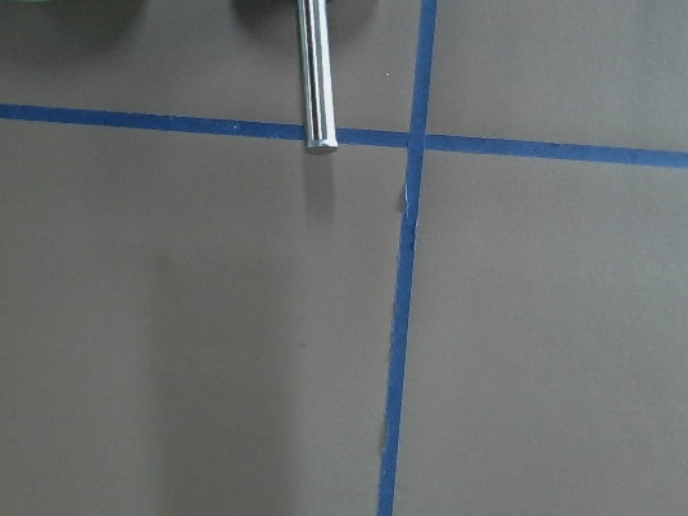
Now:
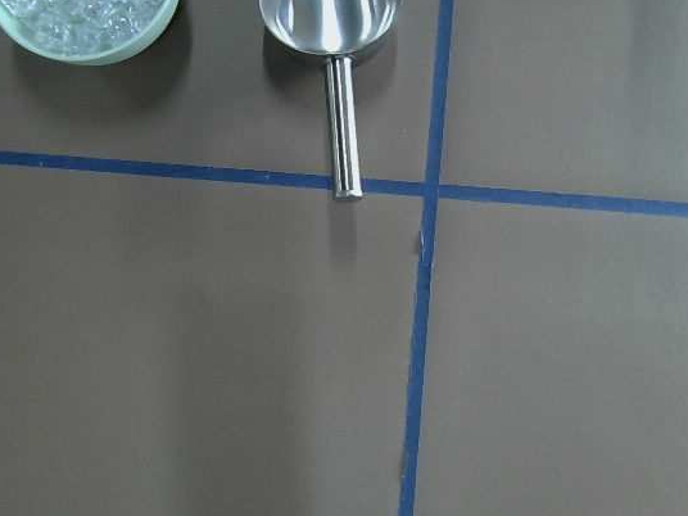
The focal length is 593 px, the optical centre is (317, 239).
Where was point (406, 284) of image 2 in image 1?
[388, 244]
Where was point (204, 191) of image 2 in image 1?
[166, 143]
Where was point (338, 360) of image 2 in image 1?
[314, 326]
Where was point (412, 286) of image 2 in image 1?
[395, 247]
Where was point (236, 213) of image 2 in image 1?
[202, 167]
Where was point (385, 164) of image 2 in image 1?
[367, 112]
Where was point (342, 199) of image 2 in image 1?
[315, 150]
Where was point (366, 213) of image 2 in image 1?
[345, 167]
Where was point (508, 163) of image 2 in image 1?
[502, 110]
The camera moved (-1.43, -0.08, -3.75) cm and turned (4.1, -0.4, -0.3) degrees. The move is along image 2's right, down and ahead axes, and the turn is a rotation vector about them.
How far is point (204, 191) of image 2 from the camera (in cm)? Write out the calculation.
In image 1: (166, 143)
Lens distortion: small
With the camera's turn undone = (166, 143) rotated by (-4.1, 0.4, 0.3) degrees = (172, 185)
Shift in x = 172 - 204 = -32 px
Pixels from centre = 172 - 317 = -145 px
Depth = (focal length * move right - pixels from centre * move ahead) / shift = (593 * (-1.43) - (-145) * (-3.75)) / (-32) = (-847.99 - 543.75) / (-32) = -1391.74 / (-32) = 43.5 cm
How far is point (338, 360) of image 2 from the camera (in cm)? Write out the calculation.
In image 1: (314, 326)
Lens distortion: small
With the camera's turn undone = (314, 326) rotated by (-4.1, 0.4, 0.3) degrees = (318, 370)
Shift in x = 318 - 338 = -20 px
Pixels from centre = 318 - 317 = 1 px
Depth = (focal length * move right - pixels from centre * move ahead) / shift = (593 * (-1.43) - 1 * (-3.75)) / (-20) = (-847.99 - (-3.75)) / (-20) = -844.24 / (-20) = 42.2 cm
